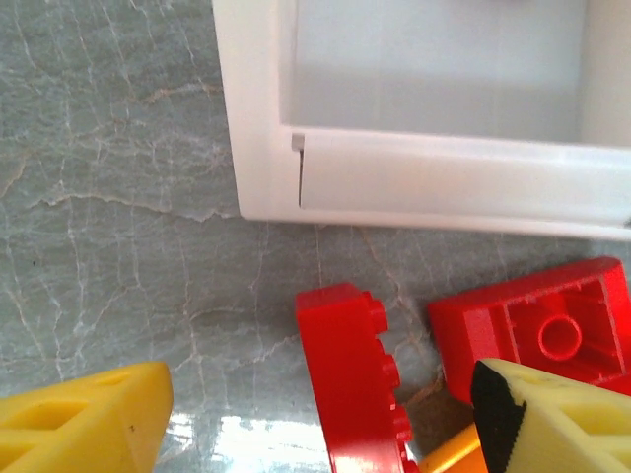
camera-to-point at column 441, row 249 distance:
133 millimetres
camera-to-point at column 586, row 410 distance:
69 millimetres
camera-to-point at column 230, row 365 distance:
131 millimetres
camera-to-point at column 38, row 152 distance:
127 millimetres
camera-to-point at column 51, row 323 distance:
129 millimetres
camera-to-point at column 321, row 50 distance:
128 millimetres
